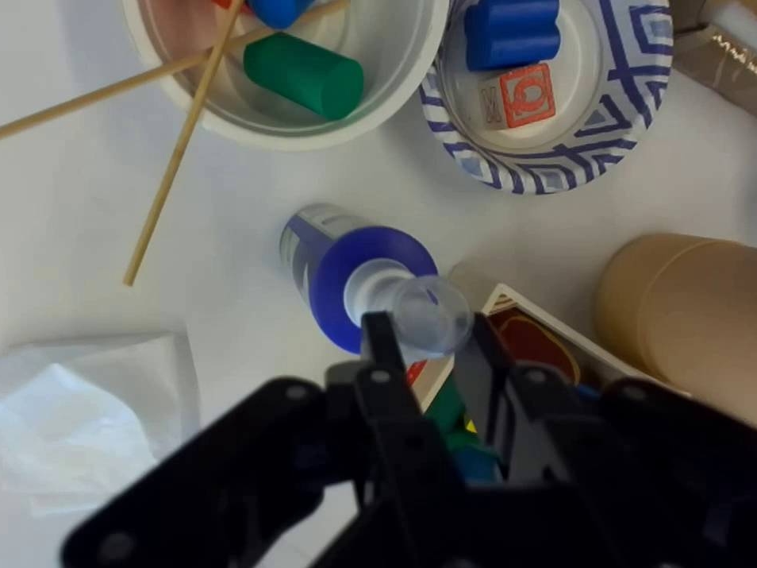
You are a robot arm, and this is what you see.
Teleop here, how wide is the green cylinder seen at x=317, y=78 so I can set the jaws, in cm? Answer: 2.9cm.
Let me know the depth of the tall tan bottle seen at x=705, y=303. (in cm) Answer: 31.6cm.
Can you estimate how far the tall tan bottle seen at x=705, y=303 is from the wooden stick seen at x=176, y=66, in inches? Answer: 11.9in.
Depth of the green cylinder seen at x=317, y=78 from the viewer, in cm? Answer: 28.0cm.
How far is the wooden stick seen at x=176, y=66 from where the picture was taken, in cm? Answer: 27.0cm.
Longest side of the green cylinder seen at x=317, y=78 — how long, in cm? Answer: 6.6cm.
